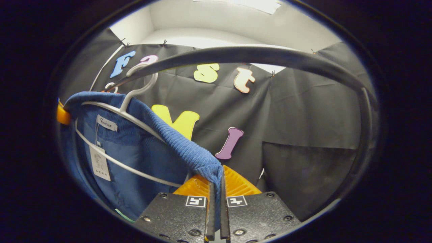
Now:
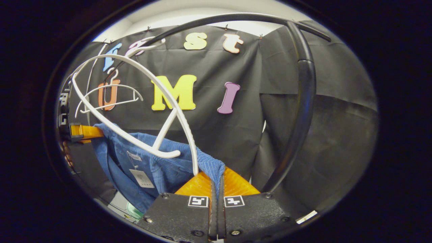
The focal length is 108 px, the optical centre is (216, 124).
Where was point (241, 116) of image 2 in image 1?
[239, 163]
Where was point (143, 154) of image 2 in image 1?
hidden
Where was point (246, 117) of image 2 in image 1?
[244, 161]
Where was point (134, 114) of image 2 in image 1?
hidden
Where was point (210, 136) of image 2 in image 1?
hidden
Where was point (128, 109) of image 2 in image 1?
hidden
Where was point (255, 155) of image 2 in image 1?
hidden
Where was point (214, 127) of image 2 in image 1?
hidden
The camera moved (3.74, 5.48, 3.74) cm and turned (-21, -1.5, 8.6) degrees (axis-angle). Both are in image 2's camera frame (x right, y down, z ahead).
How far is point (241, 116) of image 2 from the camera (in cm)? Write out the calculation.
Match in image 1: (239, 163)
Lens distortion: too large to triangulate
Depth by eye ~ 80.3 cm
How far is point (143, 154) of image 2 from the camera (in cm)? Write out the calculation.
Match in image 1: hidden, so can't triangulate
Depth by eye ~ 14.6 cm
